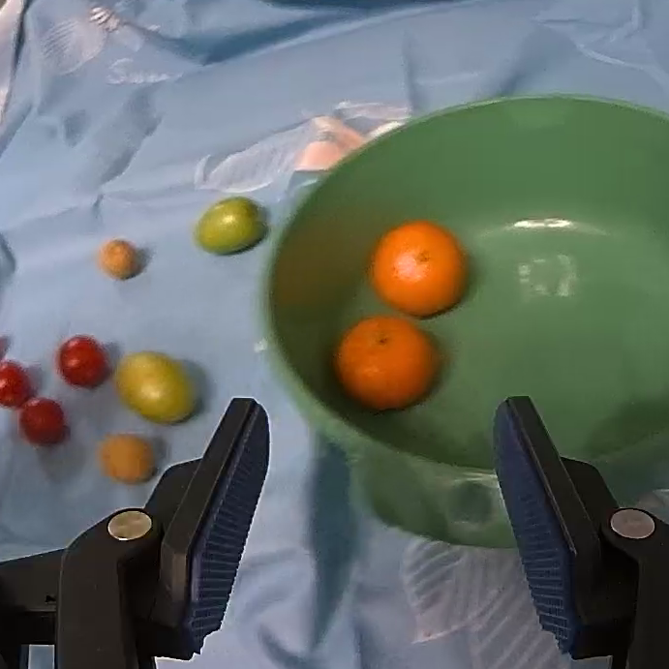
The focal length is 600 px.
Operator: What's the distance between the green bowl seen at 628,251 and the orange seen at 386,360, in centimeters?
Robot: about 13.7cm
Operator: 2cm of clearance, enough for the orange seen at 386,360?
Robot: no
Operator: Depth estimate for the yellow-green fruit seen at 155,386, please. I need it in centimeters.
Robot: about 26.8cm
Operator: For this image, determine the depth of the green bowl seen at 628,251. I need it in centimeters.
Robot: about 28.6cm
